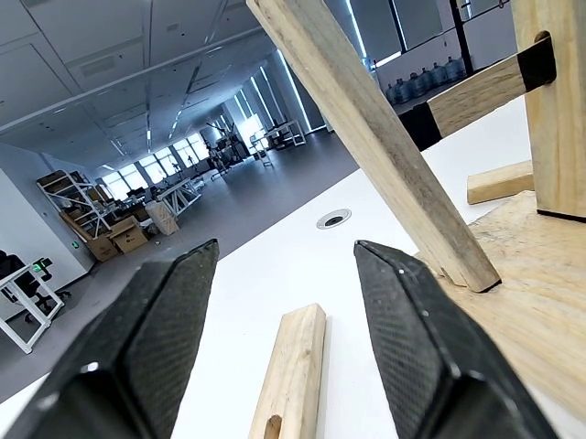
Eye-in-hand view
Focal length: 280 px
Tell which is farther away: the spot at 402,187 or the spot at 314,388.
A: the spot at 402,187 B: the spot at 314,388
B

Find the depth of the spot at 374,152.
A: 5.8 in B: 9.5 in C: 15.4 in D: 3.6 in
A

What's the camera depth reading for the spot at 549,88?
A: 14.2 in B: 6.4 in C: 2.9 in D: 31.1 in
B

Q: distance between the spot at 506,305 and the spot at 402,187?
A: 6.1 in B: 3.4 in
B

